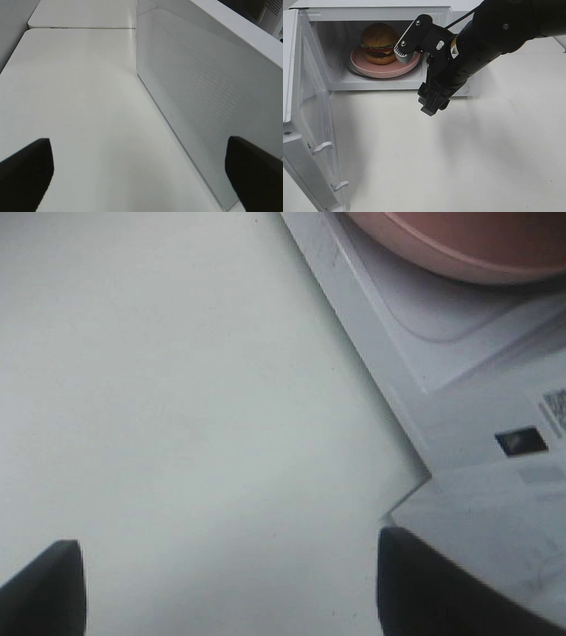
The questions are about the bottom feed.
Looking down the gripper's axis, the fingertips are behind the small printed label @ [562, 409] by six centimetres.
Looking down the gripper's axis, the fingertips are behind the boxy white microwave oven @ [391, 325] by sixteen centimetres.
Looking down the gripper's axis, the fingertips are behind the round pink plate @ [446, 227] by eighteen centimetres.
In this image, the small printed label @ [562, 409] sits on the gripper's right.
